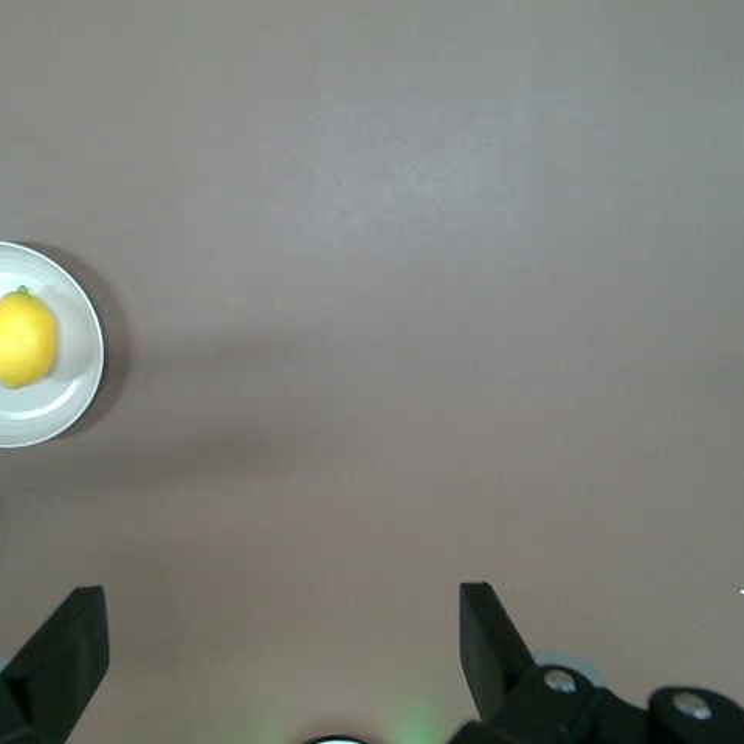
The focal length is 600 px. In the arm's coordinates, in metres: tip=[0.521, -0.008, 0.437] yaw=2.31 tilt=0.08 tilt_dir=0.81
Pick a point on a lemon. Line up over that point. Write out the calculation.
Lemon: pixel (19, 338)
Spot straight below the gripper: (306, 350)
Offset right in the image ≈ -0.250 m
Offset up in the image ≈ 0.025 m
Image right, in the arm's axes = (cos(yaw), sin(yaw)) = (cos(2.31), sin(2.31)) = (-0.674, 0.739)
Image up, in the arm's axes = (-sin(yaw), cos(yaw)) = (-0.739, -0.674)
Move = offset right × image right + offset up × image up = -0.250 × (-0.674, 0.739) + 0.025 × (-0.739, -0.674) = (0.150, -0.202) m
Goal = tip + move = (0.521, -0.008) + (0.150, -0.202) = (0.671, -0.210) m
Length of the move = √(0.150² + (-0.202)²) = 0.252 m
Lined up to begin with (within 0.02 m)? 0.252 ≥ 0.02, so no
